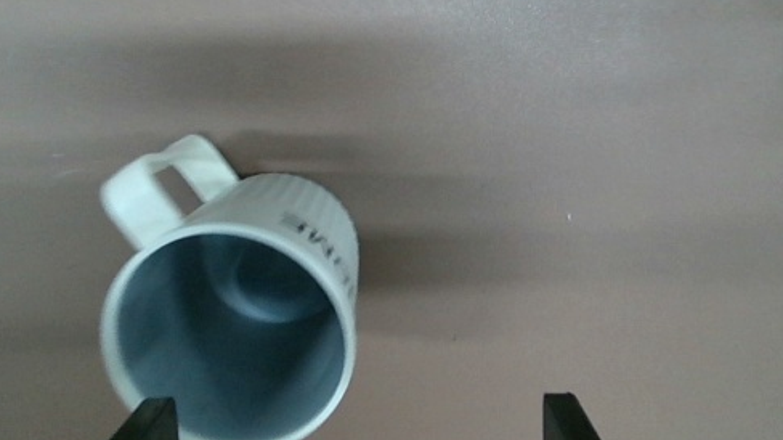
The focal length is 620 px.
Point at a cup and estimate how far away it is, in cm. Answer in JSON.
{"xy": [227, 320], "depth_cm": 28.1}
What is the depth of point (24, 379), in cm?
30.8
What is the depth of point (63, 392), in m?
0.310
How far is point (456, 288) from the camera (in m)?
0.305
